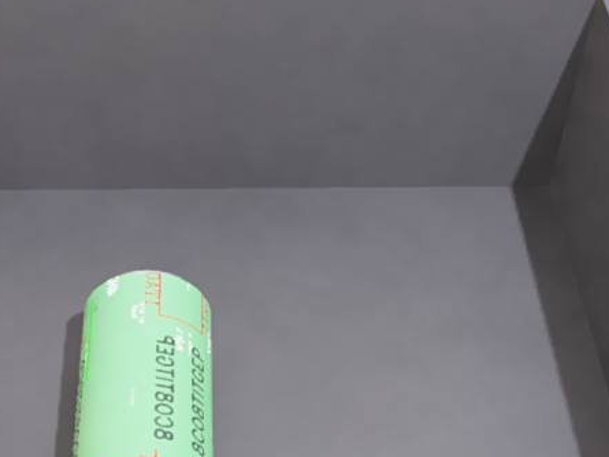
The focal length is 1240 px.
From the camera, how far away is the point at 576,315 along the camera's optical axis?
1.877 feet

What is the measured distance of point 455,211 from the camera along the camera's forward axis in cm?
61.9

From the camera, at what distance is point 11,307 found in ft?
1.84

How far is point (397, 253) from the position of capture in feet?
1.95

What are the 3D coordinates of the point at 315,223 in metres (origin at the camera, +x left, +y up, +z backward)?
(-0.005, 0.002, -0.608)

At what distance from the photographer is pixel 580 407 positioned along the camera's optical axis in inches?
21.01

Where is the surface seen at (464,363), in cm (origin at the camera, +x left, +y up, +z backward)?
(-7.1, -6.0, -54.8)

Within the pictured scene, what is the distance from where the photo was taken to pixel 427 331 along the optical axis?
1.839 ft

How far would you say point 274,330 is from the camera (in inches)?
21.93

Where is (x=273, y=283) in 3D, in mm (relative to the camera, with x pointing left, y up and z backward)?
(15, -26, -577)

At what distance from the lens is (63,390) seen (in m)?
0.53

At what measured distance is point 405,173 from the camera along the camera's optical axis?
0.62m
